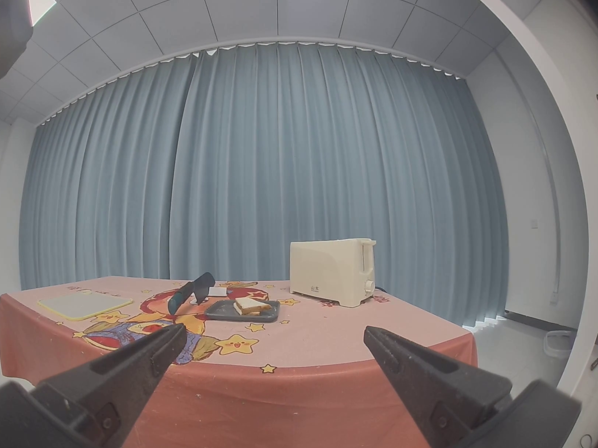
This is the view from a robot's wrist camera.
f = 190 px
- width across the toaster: 149 millimetres
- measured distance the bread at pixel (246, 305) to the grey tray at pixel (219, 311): 65 millimetres
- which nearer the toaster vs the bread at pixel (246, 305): The bread
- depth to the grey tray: 392 millimetres
